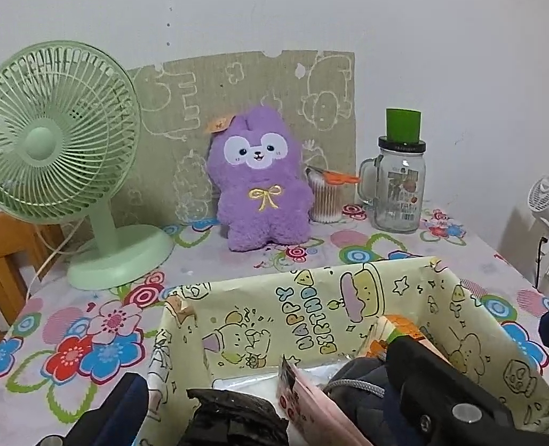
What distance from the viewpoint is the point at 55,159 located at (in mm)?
285

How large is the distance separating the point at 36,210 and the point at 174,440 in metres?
0.318

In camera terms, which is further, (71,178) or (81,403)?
(71,178)

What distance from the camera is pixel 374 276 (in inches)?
8.57

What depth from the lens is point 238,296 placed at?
0.208 meters

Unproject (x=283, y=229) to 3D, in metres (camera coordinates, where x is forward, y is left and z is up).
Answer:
(0.450, -0.012, -0.009)

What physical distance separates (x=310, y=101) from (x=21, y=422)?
590 mm

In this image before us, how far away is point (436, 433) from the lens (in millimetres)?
51

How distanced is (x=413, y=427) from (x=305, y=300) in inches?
6.01

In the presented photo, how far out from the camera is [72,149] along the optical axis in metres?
0.293

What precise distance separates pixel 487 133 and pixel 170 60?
63.7 cm

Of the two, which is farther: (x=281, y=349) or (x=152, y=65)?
(x=152, y=65)

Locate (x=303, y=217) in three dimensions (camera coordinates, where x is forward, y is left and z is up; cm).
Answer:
(46.2, -4.1, 0.8)

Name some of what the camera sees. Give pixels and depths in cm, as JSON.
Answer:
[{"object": "cotton-swab tub", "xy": [326, 197], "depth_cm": 51.2}, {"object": "green lid", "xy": [404, 127], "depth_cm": 43.2}, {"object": "pink packet", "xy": [329, 421], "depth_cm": 13.9}, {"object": "green desk fan", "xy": [57, 150], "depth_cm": 28.2}, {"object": "grey drawstring pouch", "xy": [359, 385], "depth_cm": 15.1}, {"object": "purple plush", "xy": [257, 181], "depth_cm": 44.5}]

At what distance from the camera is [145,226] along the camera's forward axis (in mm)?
514

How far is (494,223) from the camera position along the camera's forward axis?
0.687 meters

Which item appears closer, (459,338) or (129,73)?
(459,338)

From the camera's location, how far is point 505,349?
0.138m
